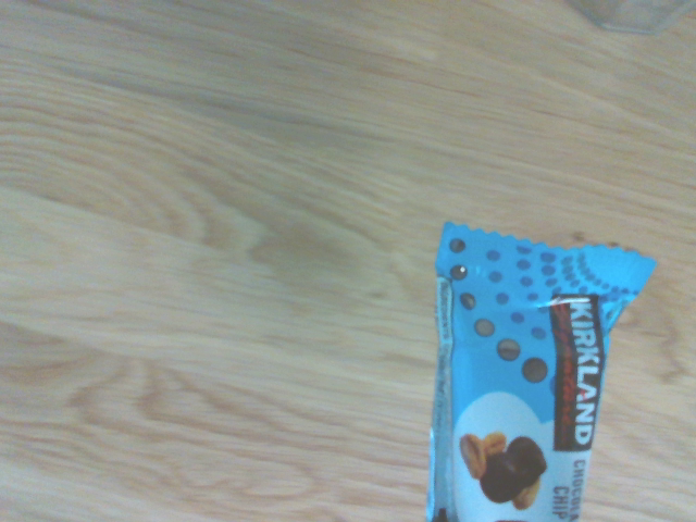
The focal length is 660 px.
Query: Range to point <262, 114>?
a. 67.0 centimeters
b. 42.5 centimeters
c. 105.6 centimeters
d. 26.9 centimeters
Result: d.
Query: how far apart point <476, 71> and point <397, 482>
a. 11.1 centimeters
b. 26.6 centimeters
c. 17.2 centimeters
Result: c.
Query: How far from the camera would you say point <412, 427> is?
a. 26.6 centimeters
b. 16.4 centimeters
Result: a.
Query: Estimate how far point <623, 414> lies from point <128, 196> in the physical scene.
a. 22.0 centimeters
b. 10.9 centimeters
c. 44.3 centimeters
Result: a.
